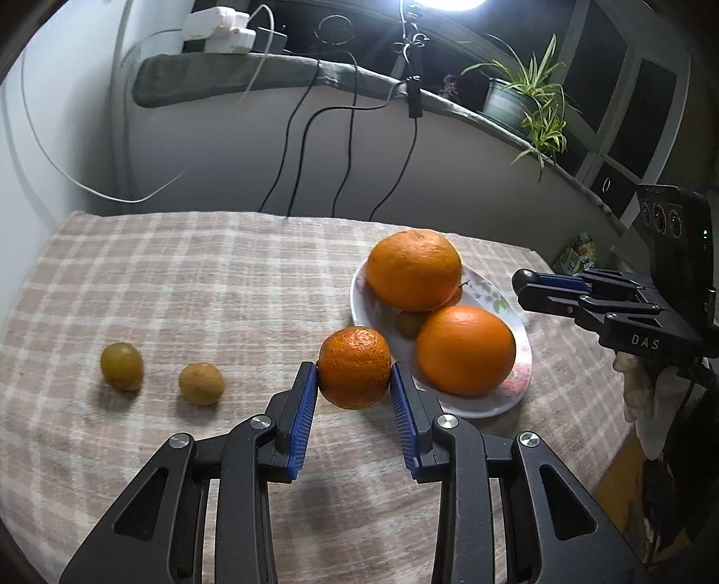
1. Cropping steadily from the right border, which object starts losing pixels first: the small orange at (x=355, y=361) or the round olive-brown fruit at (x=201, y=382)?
the small orange
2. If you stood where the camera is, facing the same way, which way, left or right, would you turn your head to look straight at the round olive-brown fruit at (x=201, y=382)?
left
